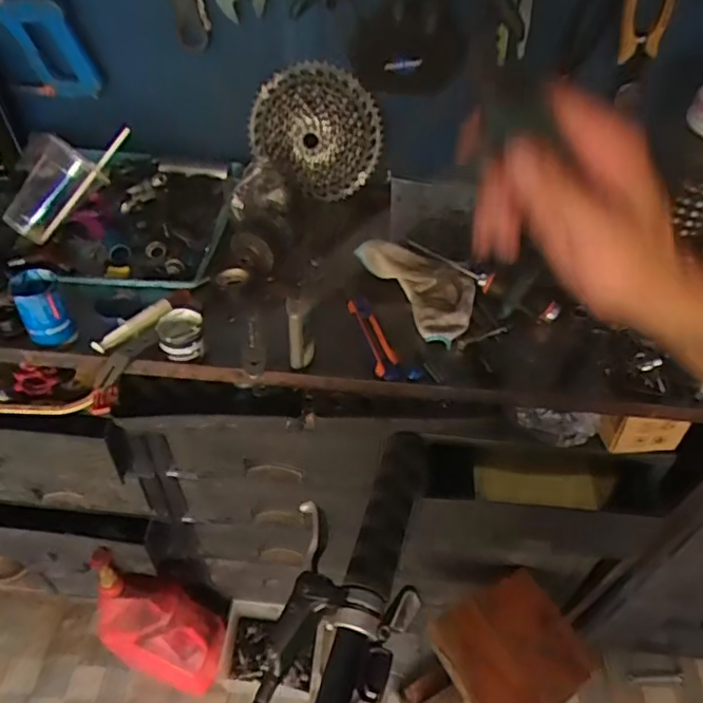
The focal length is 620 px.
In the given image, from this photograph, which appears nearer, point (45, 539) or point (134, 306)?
point (134, 306)

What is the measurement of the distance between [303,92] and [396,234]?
0.26 m

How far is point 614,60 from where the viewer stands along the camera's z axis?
0.83 meters

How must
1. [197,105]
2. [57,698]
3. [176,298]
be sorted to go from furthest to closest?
1. [57,698]
2. [197,105]
3. [176,298]

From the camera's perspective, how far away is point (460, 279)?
82.6cm

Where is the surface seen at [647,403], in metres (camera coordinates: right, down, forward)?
(0.347, 0.061, 0.731)

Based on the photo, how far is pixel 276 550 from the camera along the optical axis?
1161mm

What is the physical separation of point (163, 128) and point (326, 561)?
0.78 meters

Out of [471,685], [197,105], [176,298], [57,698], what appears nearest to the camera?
[176,298]

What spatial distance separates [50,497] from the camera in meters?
1.05

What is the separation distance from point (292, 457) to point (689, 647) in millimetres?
1061

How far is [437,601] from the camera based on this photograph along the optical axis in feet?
4.21

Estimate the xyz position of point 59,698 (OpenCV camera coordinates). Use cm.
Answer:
(-60.3, 71.6, 128.9)

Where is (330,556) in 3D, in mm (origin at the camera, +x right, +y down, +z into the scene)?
(-37, 366, 1113)

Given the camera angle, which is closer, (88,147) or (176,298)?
(176,298)

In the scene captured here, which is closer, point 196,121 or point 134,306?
point 134,306

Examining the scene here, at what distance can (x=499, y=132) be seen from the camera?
101.0 centimetres

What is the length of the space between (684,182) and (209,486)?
821 millimetres

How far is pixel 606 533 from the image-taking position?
2.827 ft

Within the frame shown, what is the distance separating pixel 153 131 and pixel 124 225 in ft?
0.60

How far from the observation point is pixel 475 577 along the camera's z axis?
1166mm

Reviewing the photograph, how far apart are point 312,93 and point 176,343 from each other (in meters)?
0.39

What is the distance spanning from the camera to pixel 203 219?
0.90 meters
